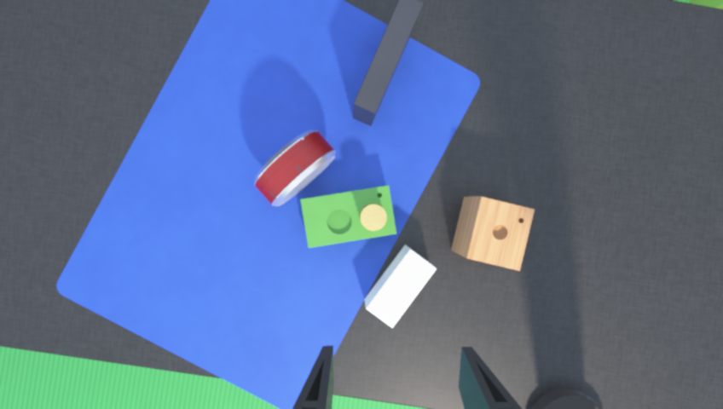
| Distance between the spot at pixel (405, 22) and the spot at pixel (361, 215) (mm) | 189 |
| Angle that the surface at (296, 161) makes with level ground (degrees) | 9 |
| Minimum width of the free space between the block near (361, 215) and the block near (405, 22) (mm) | 69 |
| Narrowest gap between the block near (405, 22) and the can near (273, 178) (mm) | 41 |
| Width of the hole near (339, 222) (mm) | 26 |
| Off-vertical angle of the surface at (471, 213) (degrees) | 0 |
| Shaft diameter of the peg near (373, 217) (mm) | 26 |
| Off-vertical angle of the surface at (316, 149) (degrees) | 47 |
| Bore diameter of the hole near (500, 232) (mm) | 15 |
